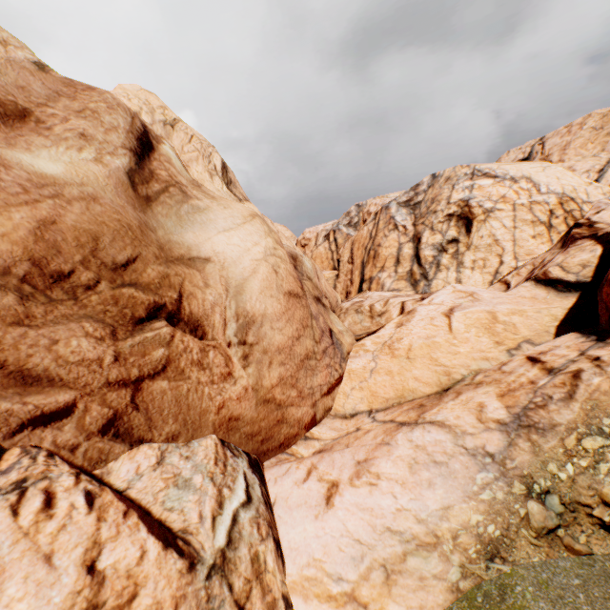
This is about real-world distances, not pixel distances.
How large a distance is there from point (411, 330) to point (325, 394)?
13.2 feet

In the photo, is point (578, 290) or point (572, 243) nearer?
point (578, 290)

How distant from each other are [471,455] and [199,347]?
645 cm

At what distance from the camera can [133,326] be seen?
5902mm

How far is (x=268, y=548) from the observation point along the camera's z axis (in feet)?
18.1

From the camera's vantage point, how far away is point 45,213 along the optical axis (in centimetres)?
547

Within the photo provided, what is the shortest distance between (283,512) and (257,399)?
2.50m

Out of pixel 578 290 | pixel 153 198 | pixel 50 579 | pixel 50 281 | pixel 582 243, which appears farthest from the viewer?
pixel 582 243

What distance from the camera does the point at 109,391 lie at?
5.56 meters

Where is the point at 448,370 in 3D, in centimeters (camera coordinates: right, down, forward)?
(463, 211, 985)

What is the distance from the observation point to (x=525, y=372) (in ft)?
25.1

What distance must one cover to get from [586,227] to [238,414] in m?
14.2

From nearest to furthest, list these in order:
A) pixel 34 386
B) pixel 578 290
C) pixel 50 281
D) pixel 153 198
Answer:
pixel 34 386 < pixel 50 281 < pixel 153 198 < pixel 578 290

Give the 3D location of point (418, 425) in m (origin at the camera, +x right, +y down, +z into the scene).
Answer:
(2.90, 3.07, 7.78)

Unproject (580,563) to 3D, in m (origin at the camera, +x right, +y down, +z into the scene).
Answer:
(5.15, 4.83, 5.70)

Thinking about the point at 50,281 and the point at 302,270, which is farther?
the point at 302,270

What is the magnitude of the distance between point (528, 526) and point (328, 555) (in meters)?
4.01

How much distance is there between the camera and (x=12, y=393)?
4.75 m

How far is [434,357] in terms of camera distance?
10.3 meters

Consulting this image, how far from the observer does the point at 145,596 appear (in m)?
3.89

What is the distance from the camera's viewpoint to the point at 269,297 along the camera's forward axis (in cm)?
824

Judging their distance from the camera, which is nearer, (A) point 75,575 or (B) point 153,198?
(A) point 75,575

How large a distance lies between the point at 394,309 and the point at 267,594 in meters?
10.6
